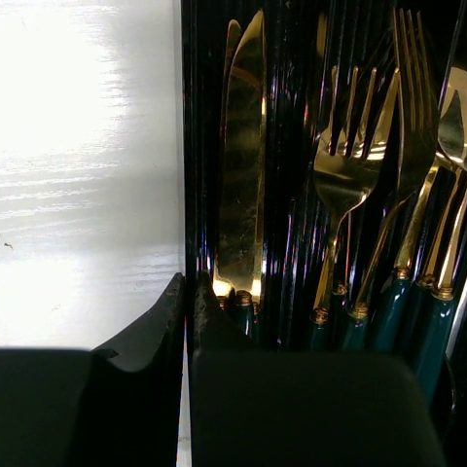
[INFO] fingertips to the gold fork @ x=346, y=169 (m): 0.073
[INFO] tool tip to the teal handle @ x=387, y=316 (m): 0.089
